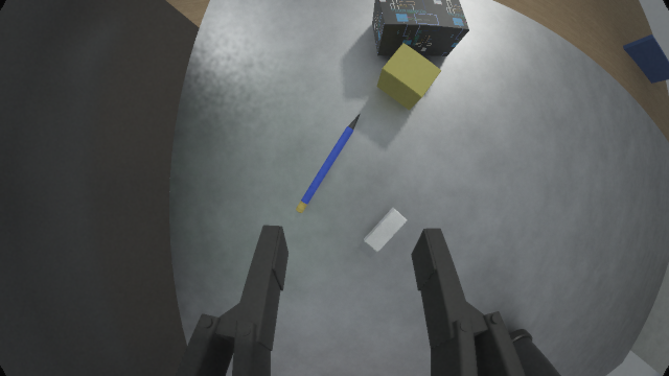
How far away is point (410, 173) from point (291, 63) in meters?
0.21

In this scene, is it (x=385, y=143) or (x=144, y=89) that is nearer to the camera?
(x=385, y=143)

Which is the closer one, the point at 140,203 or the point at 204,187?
the point at 204,187

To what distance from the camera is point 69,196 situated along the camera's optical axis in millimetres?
217

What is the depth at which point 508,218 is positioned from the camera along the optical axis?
0.913 ft

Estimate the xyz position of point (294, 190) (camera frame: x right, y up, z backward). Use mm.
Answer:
(-51, -3, -298)

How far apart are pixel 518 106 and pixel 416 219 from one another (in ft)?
0.78

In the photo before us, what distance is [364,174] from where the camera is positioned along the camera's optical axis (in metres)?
0.29

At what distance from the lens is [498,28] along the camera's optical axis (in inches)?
9.85

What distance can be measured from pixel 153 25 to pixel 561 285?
3.288 ft

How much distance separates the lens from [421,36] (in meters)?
0.22

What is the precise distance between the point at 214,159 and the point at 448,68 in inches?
13.78

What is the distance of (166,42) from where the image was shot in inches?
14.84

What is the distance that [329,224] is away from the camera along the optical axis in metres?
0.30

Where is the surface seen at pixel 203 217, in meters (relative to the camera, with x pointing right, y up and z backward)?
(-0.196, -0.045, -0.313)

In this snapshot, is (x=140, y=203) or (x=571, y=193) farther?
(x=140, y=203)

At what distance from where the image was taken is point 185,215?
0.32 m

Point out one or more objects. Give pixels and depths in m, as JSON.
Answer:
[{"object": "pen", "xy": [326, 166], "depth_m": 0.282}, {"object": "box", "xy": [418, 26], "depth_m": 0.197}, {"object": "block", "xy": [407, 76], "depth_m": 0.217}]
